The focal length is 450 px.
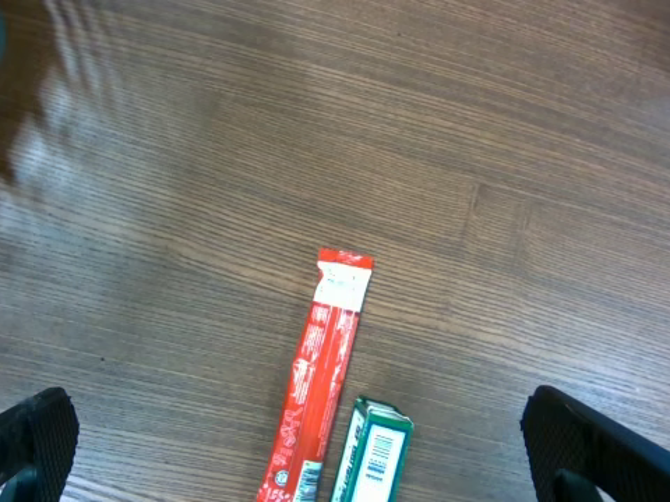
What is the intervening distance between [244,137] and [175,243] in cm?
7.3

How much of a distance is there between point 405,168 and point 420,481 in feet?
0.602

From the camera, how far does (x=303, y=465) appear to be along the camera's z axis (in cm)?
23.9

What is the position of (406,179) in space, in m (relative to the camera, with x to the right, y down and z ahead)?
(0.043, -0.043, 0.276)

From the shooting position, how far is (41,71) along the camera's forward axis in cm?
23.9

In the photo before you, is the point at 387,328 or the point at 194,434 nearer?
the point at 194,434

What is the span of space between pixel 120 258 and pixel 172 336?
0.168 feet

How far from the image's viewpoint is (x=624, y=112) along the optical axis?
0.311 metres

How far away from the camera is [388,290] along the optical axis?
10.56 inches

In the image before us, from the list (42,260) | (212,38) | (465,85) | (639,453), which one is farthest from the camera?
(465,85)

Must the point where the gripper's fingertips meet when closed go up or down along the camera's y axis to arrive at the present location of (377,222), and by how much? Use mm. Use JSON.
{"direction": "up", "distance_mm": 51}

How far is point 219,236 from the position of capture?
251mm

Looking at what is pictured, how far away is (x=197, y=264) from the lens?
247mm

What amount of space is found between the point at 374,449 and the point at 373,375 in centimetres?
4.6

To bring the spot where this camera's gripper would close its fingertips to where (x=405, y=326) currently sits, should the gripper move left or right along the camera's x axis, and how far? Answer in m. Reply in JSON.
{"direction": "right", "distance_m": 0.049}

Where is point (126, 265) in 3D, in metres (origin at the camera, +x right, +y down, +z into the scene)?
(-0.114, 0.008, 0.239)

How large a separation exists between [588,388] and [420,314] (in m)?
0.117

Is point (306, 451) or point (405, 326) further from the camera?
point (405, 326)

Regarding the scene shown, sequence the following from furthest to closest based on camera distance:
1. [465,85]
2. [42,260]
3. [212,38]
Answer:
[465,85]
[212,38]
[42,260]

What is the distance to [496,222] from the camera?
0.938 ft

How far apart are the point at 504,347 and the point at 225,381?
0.545ft

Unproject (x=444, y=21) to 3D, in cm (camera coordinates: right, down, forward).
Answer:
(6.9, -14.5, 29.1)

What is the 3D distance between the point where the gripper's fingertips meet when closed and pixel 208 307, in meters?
0.164

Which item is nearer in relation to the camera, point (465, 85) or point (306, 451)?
point (306, 451)

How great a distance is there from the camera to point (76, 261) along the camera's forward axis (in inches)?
9.22

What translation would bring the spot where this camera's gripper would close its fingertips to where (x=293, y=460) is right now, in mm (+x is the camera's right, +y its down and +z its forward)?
(-14, 77, 143)

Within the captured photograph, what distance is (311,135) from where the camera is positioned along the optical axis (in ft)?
0.875
